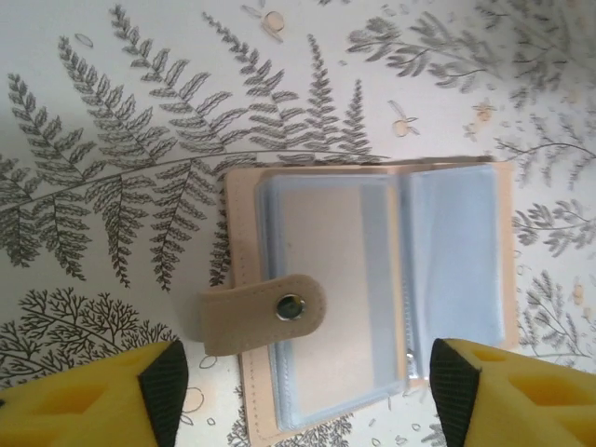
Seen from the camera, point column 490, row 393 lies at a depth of 7 centimeters.
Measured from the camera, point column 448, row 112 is 19 centimeters away.
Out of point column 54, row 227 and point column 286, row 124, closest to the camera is point column 54, row 227.
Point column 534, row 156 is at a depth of 22 centimeters.
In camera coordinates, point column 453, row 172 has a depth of 17 centimeters.
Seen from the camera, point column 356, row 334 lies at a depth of 15 centimeters.
